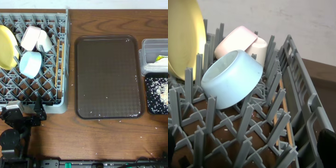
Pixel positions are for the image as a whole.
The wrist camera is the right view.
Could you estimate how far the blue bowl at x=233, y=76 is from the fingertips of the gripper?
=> about 13.7 cm
